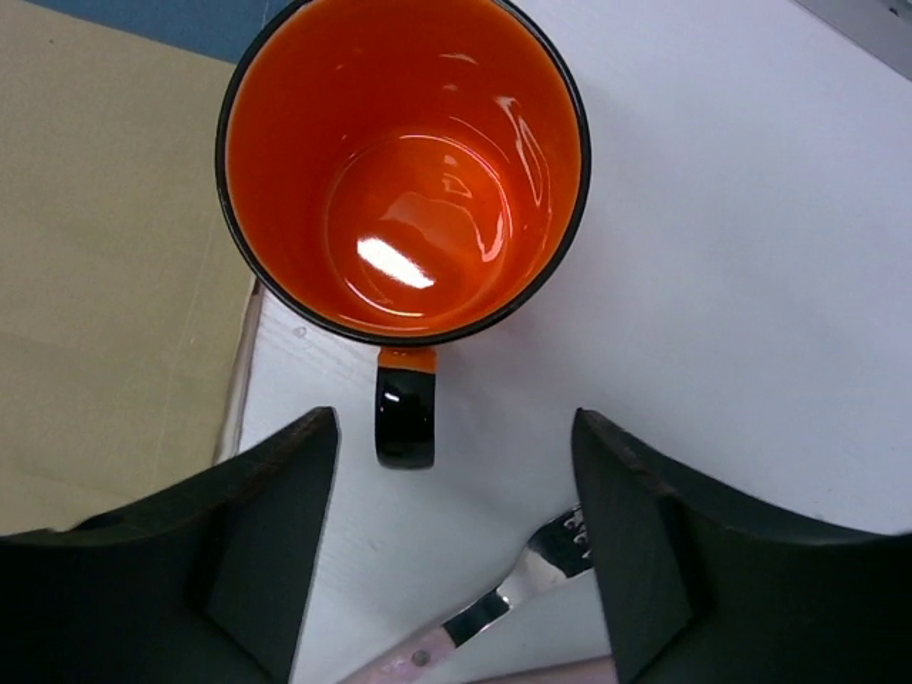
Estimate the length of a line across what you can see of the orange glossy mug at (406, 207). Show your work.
Actual span ≈ 8.4 cm
Endpoints: (227, 93), (535, 289)
Span in pixels = √((535 − 227)² + (289 − 93)²) = 365 px
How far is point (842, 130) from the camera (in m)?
0.219
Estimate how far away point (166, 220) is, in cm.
20.6
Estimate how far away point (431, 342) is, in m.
0.129
